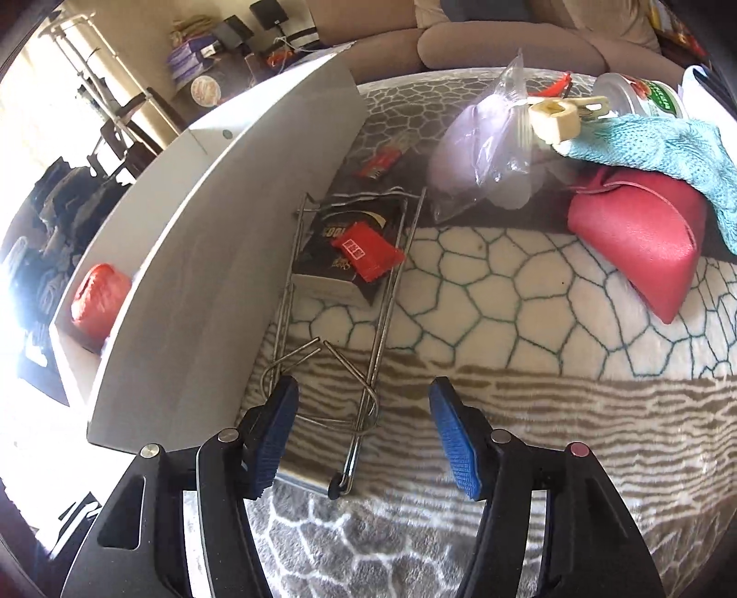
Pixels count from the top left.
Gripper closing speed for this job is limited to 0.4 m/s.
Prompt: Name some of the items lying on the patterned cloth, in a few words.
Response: Metal wire frame, red pouch, blue knitted item, plastic bag

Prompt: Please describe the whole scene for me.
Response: A black two-fingered gripper reaches over a patterned blanket where assorted household items are laid out next to a tall white box. Behind them is a brown sofa with cushions, and bright light comes in from the left.

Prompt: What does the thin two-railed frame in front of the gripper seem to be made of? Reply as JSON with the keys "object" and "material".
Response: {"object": "thin two-railed frame", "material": "metal wire"}

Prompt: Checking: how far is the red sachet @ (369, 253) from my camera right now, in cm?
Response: 15.1cm

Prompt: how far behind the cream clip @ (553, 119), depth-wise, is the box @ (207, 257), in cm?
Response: 6.3cm

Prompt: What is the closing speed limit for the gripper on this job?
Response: The gripper's closing speed is limited to 0.4 m/s.

